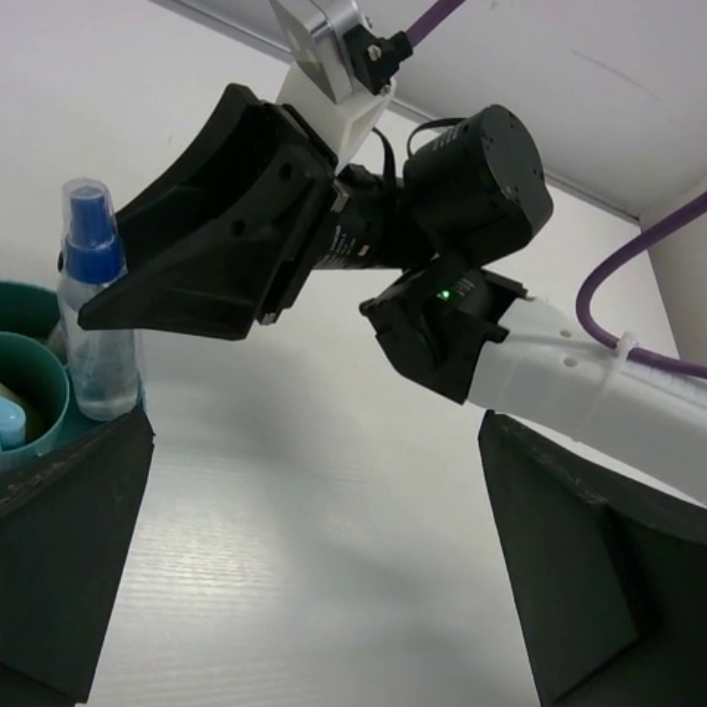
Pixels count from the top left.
In a 1x2 grid whose cells are indexed by decreasing x, which cell contains the blue cap at (93,257), column 0 or column 1?
Column 1.

Where should a text box go to avoid covering the round teal cup, left or right?
Right.

